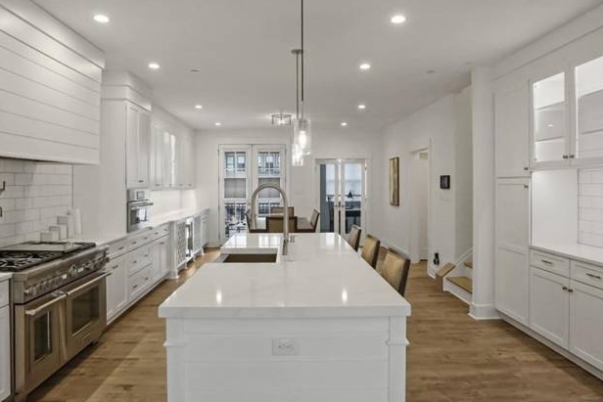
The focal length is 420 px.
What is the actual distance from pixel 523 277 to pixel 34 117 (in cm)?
409

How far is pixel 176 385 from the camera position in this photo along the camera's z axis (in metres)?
1.64

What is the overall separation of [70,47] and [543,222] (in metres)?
4.14

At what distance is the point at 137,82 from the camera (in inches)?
185

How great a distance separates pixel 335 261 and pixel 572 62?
91.5 inches

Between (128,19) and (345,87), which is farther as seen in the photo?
(345,87)

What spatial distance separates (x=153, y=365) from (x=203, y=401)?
1.83m

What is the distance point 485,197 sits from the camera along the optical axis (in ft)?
14.2

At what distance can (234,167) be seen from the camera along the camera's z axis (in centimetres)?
903

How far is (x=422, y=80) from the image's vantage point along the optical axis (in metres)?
4.90

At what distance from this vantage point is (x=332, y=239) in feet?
12.0

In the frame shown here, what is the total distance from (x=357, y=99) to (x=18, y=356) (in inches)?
189

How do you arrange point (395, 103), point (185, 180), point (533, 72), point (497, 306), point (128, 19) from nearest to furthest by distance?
point (128, 19), point (533, 72), point (497, 306), point (395, 103), point (185, 180)

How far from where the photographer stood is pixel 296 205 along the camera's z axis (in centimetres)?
911

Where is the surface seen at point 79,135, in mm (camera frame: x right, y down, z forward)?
(-1843, -547, 3472)

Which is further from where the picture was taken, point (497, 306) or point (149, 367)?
point (497, 306)

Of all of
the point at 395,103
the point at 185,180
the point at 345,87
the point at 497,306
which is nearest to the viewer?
the point at 497,306

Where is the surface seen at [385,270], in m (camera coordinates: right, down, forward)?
(0.48, 0.39, 2.46)

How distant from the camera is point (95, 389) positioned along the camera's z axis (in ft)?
9.42

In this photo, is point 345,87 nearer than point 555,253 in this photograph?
No

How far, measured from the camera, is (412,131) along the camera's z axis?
23.9 ft

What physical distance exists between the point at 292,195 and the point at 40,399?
261 inches

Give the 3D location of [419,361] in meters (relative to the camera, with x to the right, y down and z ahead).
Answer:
(0.90, 1.22, 3.32)
